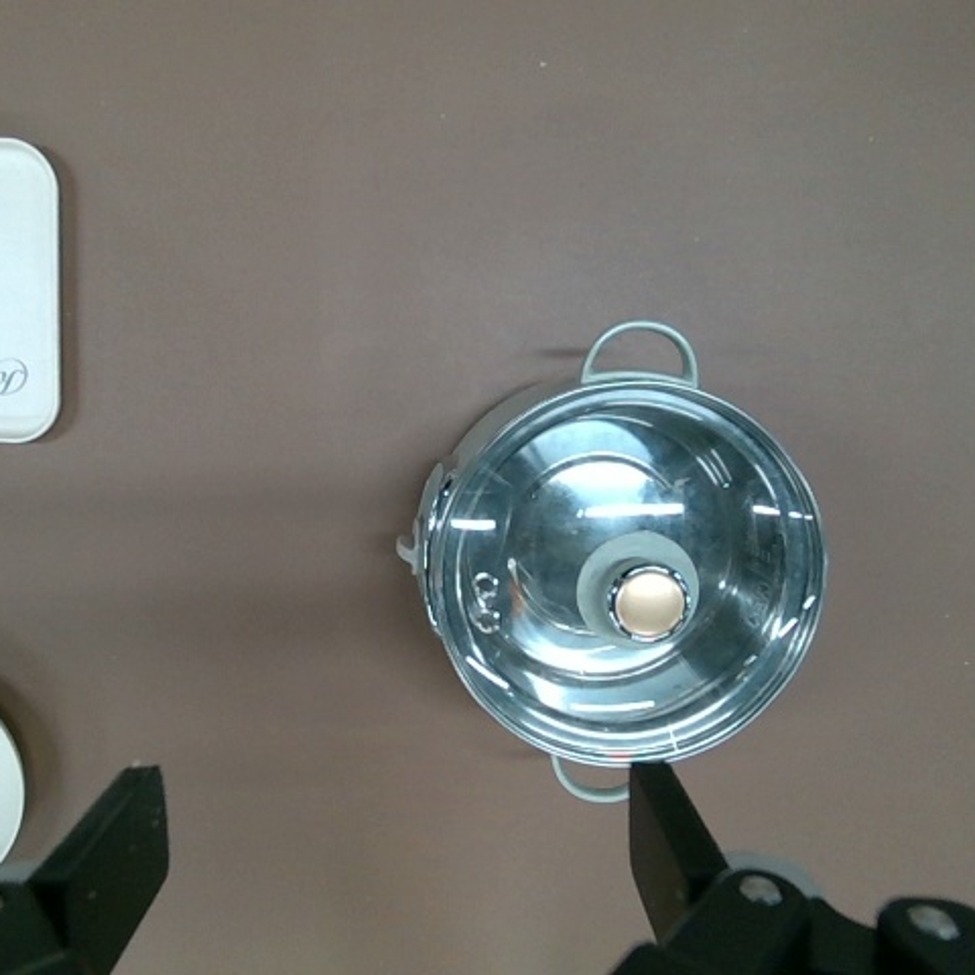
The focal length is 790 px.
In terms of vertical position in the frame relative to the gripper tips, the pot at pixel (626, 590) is further up.
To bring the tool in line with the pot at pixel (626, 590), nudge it right.
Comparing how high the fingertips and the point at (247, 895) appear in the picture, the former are higher.
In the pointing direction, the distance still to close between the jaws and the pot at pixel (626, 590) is 267 mm.
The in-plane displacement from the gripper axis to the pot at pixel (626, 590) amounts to 111 mm to the right and 26 mm down.
